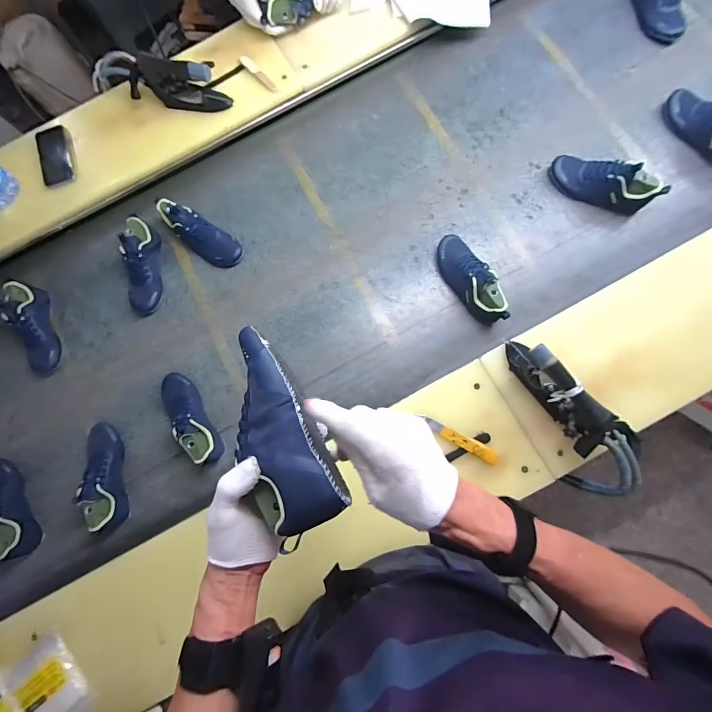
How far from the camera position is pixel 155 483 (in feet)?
2.536

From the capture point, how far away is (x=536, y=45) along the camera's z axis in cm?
90.4

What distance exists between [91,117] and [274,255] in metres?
0.580

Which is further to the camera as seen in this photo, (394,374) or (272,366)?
(394,374)

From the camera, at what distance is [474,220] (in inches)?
32.18

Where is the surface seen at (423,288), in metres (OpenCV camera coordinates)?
(0.156, -0.156, 0.792)

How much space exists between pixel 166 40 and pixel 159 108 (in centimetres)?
121.9

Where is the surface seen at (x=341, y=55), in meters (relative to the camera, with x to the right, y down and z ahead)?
(-0.038, -0.758, 0.871)

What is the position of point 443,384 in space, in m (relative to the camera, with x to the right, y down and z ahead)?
(0.180, 0.059, 0.708)

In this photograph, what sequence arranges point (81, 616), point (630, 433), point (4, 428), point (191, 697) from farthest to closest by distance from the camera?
point (4, 428)
point (81, 616)
point (630, 433)
point (191, 697)

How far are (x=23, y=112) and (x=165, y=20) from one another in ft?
2.646

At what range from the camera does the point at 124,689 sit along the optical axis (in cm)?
63.2

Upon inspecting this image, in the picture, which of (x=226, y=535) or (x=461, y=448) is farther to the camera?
(x=461, y=448)

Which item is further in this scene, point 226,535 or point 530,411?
point 530,411

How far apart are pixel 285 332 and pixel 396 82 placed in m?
0.695

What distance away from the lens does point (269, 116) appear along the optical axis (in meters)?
0.884

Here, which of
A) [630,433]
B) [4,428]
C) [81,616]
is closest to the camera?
[630,433]

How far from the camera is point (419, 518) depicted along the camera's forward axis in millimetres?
289

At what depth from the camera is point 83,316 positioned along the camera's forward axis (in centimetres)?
83.9

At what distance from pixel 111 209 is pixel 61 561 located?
84.0cm

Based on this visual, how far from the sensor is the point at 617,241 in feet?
2.631

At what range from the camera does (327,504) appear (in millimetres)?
322

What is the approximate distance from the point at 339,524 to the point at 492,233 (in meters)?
0.714
